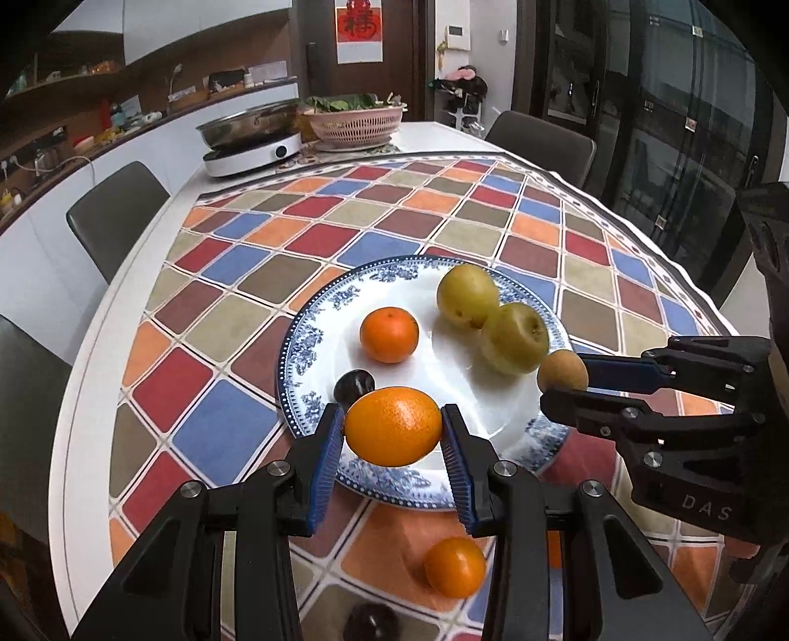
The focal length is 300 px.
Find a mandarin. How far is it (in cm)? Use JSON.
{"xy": [393, 426], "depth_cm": 9.8}
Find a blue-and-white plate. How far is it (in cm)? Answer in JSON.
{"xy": [499, 408], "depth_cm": 18.5}
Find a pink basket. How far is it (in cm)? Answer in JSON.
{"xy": [357, 127], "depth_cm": 53.3}
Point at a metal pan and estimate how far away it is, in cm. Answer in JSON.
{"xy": [236, 132], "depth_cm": 47.7}
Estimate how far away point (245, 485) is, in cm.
6.7
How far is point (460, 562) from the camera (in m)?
0.107
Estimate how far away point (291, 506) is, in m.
0.066
